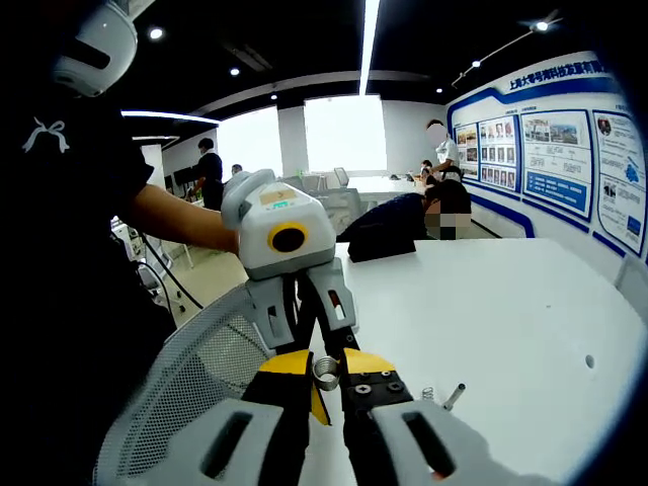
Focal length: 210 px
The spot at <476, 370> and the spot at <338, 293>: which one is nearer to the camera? the spot at <338, 293>
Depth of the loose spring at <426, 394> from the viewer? about 0.8ft
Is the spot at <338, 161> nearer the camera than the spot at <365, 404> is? no
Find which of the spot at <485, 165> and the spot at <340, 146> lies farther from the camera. the spot at <340, 146>
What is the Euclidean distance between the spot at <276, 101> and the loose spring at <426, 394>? about 17.6ft
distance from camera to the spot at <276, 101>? about 13.0ft
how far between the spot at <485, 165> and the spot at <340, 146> about 9.7ft
